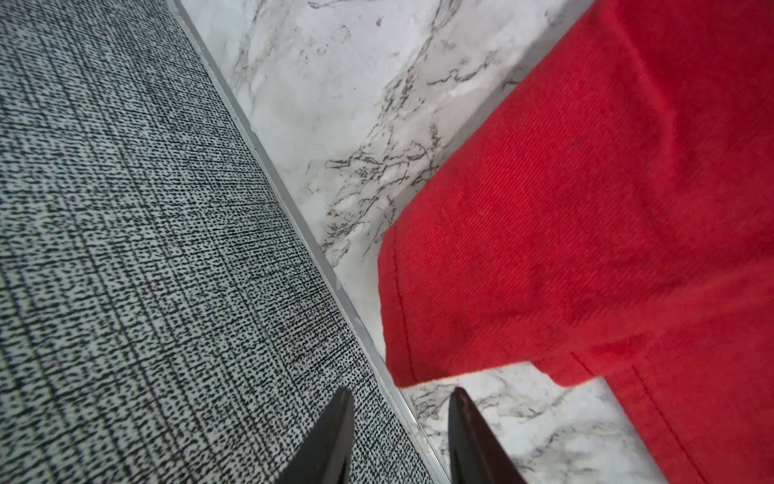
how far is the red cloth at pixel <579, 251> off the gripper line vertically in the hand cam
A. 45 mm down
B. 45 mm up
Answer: B
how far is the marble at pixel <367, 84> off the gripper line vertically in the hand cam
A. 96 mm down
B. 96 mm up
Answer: B
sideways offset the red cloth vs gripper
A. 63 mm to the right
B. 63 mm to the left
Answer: A
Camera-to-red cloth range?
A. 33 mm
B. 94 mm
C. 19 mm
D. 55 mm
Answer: B
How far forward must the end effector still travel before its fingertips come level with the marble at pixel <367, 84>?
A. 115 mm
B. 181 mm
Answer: A
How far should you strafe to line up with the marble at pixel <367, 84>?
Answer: 16 mm to the left
